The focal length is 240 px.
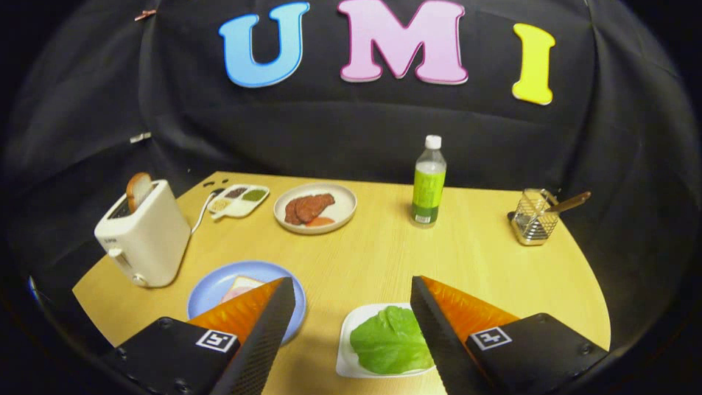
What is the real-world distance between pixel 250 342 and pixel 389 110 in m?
0.68

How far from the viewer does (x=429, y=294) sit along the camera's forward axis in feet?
0.39

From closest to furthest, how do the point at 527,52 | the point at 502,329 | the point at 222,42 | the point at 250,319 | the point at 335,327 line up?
1. the point at 502,329
2. the point at 250,319
3. the point at 335,327
4. the point at 527,52
5. the point at 222,42

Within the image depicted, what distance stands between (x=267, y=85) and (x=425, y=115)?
0.50 m

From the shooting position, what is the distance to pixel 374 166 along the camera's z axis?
2.469ft

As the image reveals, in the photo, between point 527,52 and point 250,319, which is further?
point 527,52

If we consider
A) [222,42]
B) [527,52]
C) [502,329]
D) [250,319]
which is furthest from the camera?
[222,42]

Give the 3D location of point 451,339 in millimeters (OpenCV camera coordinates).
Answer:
(40, 66, 75)

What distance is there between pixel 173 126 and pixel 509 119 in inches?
51.97

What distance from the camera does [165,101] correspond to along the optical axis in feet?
2.49

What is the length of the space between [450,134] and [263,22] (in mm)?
714

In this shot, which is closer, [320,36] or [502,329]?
[502,329]

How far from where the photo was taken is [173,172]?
37.18 inches

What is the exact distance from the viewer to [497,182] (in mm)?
722

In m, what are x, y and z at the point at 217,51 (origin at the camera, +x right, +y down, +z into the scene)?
(-0.477, -0.576, 0.600)

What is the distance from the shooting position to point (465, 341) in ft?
0.23

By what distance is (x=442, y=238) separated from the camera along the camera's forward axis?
47.9 centimetres

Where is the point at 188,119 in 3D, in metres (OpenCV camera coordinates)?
(-0.689, -0.362, 0.797)

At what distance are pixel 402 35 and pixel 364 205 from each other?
54.3 centimetres

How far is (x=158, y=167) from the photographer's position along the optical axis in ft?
2.90

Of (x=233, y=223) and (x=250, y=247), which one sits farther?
(x=233, y=223)

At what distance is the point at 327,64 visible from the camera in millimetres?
584

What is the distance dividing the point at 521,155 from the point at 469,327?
0.80 meters
